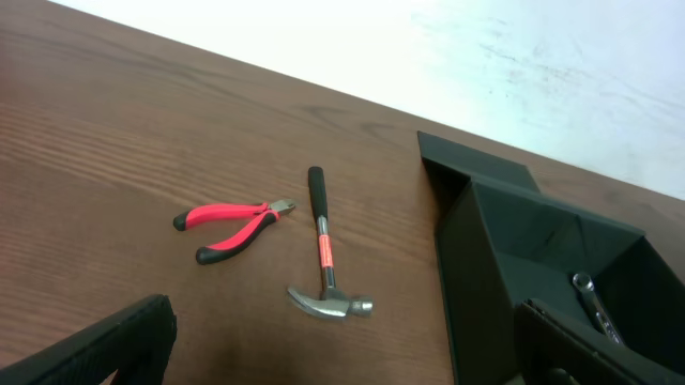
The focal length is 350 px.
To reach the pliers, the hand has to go left.
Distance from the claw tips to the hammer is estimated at 17.8 centimeters.
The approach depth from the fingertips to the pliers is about 20.5 centimeters.
